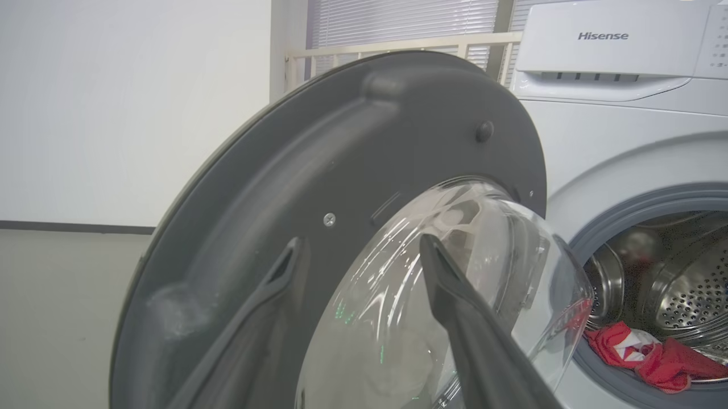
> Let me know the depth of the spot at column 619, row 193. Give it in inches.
14.5 in
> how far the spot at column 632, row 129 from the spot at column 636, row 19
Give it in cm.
13.2 cm
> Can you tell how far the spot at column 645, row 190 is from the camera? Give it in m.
0.351 m
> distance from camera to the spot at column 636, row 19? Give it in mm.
310 mm
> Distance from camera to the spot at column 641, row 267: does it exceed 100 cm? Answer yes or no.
no
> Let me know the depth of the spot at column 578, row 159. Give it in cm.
37.4 cm
